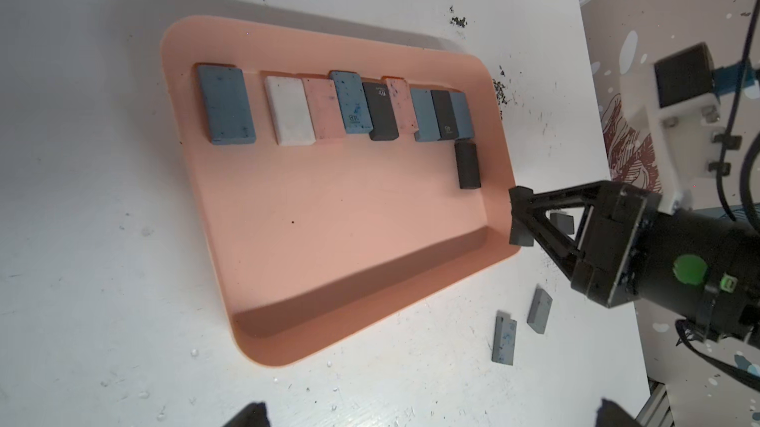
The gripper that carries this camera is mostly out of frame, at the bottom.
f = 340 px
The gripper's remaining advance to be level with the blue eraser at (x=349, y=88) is 223 mm.
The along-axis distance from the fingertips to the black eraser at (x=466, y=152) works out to 279 mm.
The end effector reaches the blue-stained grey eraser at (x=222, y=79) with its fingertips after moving 129 mm to the left, 70 mm up and 165 mm forward.
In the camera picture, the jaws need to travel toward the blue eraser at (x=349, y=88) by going up.
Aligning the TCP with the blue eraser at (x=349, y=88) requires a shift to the left.
